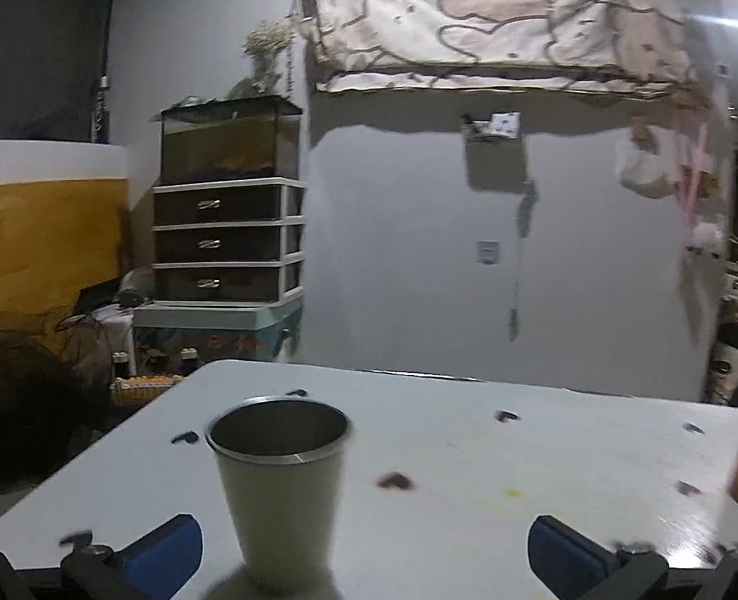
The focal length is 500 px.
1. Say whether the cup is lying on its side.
No, it is upright.
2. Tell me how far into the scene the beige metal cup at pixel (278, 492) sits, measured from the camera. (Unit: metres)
0.232 m, roughly.
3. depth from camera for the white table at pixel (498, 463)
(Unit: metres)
0.423 m.
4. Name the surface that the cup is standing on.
A white tabletop with dark heart shapes
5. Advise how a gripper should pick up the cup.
Grip it gently around its sides and keep it upright.
